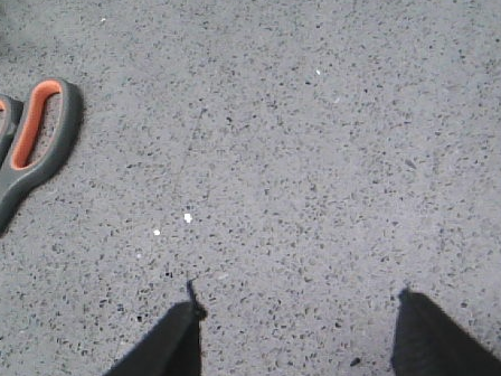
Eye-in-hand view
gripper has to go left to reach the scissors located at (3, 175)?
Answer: Yes
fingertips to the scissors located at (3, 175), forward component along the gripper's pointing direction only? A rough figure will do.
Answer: 20 centimetres
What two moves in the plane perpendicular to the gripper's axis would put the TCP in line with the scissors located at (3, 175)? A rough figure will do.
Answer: 17 centimetres left; 3 centimetres down
